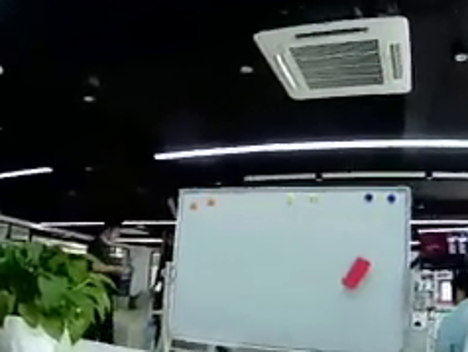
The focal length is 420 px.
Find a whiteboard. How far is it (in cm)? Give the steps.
Pixel: (264, 256)
Edges: (289, 189), (289, 349)
Span in the image = 349 - 189 = 160 px
True span ≈ 58.3 cm
Distance = focal length * true span / span in the image = 420 * 58.3 / 160 = 153.0 cm
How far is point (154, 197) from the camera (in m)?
5.14
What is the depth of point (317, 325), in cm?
142.0
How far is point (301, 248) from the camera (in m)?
1.48
